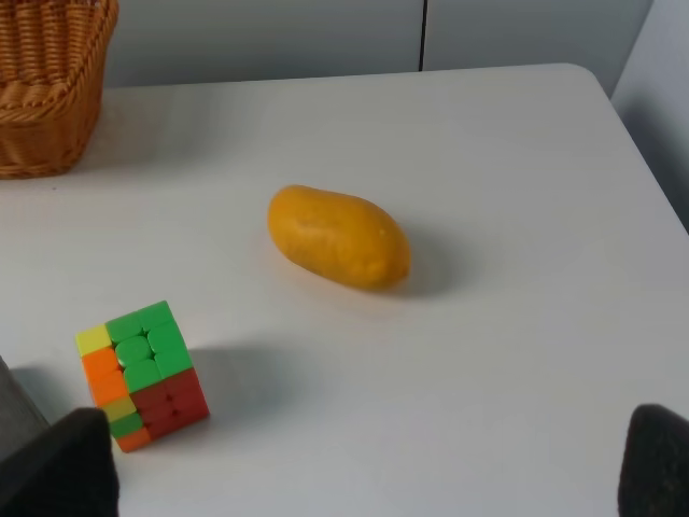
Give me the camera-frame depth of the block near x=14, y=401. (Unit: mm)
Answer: 383 mm
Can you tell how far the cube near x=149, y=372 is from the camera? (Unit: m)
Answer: 0.354 m
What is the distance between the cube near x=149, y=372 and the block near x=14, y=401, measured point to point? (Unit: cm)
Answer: 9.4 cm
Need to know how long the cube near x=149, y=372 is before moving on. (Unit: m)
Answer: 0.074 m
